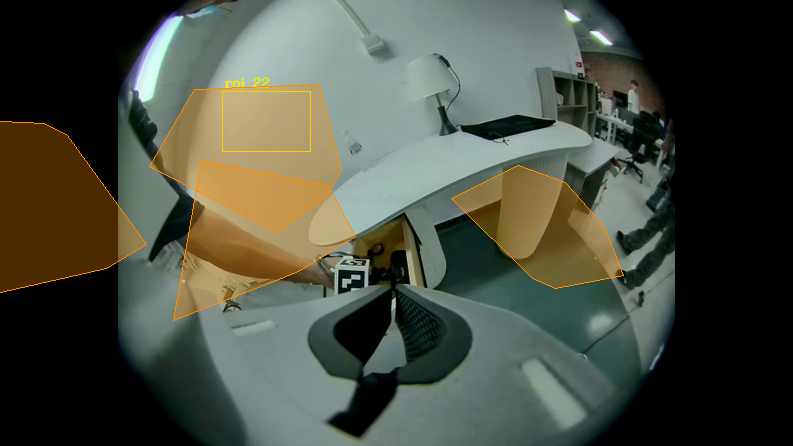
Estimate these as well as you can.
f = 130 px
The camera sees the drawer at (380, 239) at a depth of 54 centimeters.
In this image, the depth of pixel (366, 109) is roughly 55 centimeters.
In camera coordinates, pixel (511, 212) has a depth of 53 centimeters.
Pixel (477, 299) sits 65 centimeters from the camera.
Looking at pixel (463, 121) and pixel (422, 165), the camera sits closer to pixel (422, 165).
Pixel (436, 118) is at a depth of 58 centimeters.
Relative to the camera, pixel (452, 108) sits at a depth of 53 centimeters.
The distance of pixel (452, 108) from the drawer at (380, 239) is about 76 centimeters.
